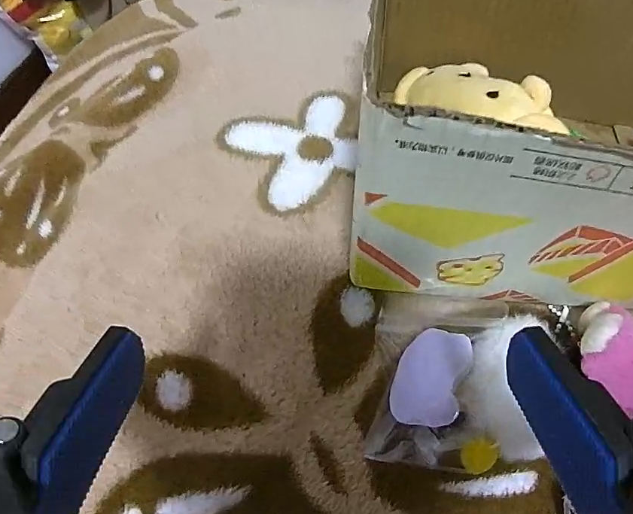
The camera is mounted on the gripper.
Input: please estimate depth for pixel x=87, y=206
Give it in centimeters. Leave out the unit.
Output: 25.8
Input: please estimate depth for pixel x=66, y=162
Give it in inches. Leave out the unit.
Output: 10.9
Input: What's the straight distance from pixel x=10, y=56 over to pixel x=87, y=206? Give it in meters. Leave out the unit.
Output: 0.999
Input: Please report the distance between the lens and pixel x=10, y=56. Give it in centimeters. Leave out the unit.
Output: 89.1
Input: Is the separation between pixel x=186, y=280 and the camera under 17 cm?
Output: No
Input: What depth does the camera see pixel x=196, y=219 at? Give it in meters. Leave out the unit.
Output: 0.242
